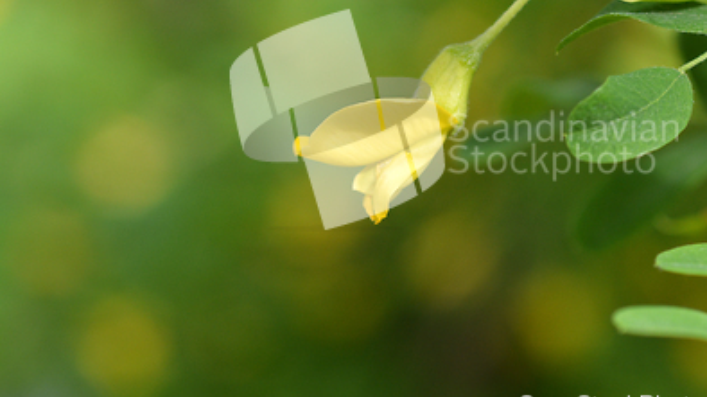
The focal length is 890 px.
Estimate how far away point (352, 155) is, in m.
0.101
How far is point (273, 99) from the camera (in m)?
0.115
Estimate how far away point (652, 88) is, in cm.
10.0
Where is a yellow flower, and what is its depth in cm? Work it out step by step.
Location: (395, 132)
Edge pixels: (338, 166), (478, 61)
Size in the image = sqrt((478 - 338)^2 + (166 - 61)^2) = 175 px
Real size ≈ 2.0 cm
Depth = focal length * real size / size in the image = 890 * 2.0 / 175 = 10.2 cm
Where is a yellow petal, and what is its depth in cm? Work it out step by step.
Location: (372, 132)
Edge pixels: (296, 151), (447, 114)
Size in the image = sqrt((447 - 296)^2 + (151 - 114)^2) = 155 px
Real size ≈ 1.8 cm
Depth = focal length * real size / size in the image = 890 * 1.8 / 155 = 10.3 cm
